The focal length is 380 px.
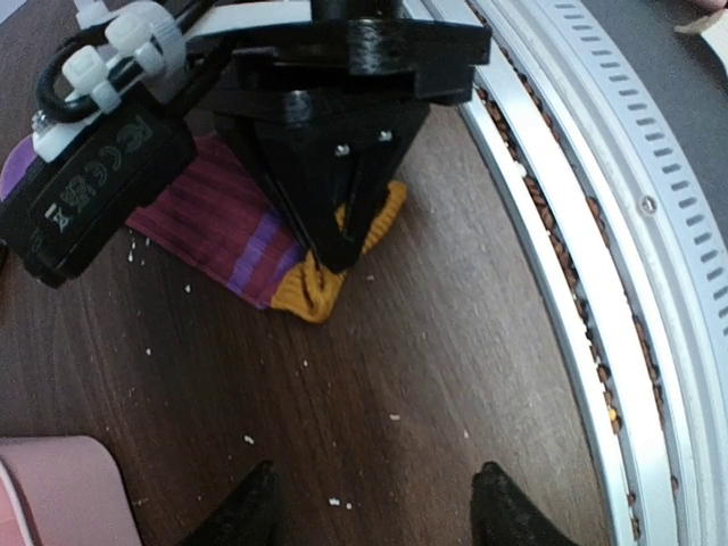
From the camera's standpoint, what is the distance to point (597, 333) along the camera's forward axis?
0.166 meters

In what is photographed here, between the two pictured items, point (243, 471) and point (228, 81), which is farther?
point (243, 471)

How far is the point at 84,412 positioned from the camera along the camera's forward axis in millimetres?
177

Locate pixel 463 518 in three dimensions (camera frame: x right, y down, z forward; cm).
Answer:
(4.3, 11.1, 15.6)

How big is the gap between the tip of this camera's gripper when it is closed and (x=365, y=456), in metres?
0.077

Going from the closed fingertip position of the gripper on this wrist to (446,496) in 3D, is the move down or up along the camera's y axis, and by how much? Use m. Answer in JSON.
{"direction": "down", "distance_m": 0.046}

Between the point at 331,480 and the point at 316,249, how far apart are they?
107 millimetres

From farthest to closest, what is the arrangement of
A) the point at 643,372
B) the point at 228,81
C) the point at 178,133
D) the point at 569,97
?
the point at 569,97, the point at 643,372, the point at 228,81, the point at 178,133

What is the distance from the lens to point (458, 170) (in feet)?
0.602

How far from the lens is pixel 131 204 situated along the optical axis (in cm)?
7.4

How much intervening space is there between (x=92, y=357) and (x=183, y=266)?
3.32 inches

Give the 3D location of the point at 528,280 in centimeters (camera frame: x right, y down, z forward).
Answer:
(7.4, -0.2, 17.3)

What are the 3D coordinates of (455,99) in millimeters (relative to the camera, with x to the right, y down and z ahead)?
(26, -60, 112)

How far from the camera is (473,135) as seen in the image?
7.46 inches

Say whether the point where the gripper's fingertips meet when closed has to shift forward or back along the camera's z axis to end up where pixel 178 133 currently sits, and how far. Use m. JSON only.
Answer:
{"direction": "back", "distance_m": 0.017}

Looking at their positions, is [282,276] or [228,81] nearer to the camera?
[228,81]

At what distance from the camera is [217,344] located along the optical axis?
0.584 ft

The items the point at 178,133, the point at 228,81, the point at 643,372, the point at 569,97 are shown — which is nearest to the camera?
the point at 178,133

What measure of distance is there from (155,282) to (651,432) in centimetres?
27.7

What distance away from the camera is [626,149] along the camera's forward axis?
176 millimetres

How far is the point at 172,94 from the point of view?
72mm

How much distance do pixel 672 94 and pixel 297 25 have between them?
248 millimetres

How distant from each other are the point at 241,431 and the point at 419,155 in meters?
0.163

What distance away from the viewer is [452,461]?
0.531 feet

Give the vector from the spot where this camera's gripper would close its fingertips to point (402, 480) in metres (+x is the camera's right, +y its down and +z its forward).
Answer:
(0.012, 0.038, 0.069)

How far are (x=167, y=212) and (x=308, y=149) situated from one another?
12.6 centimetres

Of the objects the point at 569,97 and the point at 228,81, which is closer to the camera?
the point at 228,81
